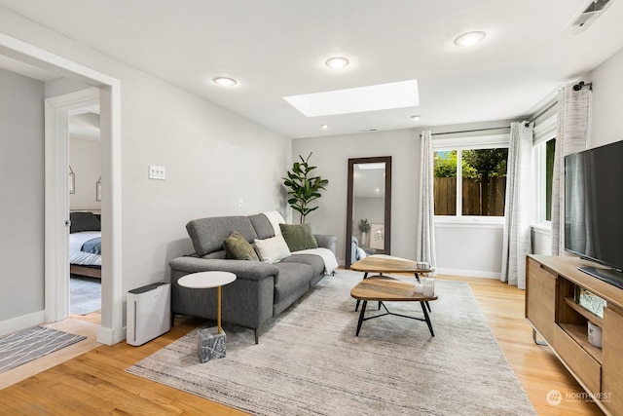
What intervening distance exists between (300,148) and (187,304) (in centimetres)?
357

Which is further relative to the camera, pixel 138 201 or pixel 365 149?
pixel 365 149

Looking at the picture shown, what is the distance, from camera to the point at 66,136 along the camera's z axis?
281cm

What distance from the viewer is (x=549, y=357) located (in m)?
2.15

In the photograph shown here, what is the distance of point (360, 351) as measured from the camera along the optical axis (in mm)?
2207

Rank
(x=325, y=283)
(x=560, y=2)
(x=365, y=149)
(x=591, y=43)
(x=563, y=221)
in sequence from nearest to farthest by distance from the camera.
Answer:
(x=560, y=2) → (x=591, y=43) → (x=563, y=221) → (x=325, y=283) → (x=365, y=149)

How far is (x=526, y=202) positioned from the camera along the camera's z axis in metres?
3.87

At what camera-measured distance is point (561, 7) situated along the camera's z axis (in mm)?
1690

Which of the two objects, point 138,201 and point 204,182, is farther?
point 204,182

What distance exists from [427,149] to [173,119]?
351 centimetres

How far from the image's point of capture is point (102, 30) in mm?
1968

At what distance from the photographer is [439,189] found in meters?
4.68

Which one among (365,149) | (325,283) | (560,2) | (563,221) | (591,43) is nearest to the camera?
(560,2)

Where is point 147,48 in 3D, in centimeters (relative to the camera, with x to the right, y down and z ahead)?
(-124, -121, 219)

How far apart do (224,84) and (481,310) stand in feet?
11.6

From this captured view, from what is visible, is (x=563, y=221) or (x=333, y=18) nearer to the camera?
(x=333, y=18)

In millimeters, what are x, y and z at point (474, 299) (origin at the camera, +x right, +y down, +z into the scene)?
(1903, 1068, 3379)

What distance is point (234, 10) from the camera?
5.77ft

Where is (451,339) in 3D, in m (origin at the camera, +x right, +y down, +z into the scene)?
(1.16, 1.09, 2.41)

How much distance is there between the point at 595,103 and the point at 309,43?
2.56 meters

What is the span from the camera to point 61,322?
2.74 m

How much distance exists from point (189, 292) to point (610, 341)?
2.75m

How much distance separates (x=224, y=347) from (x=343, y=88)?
259 cm
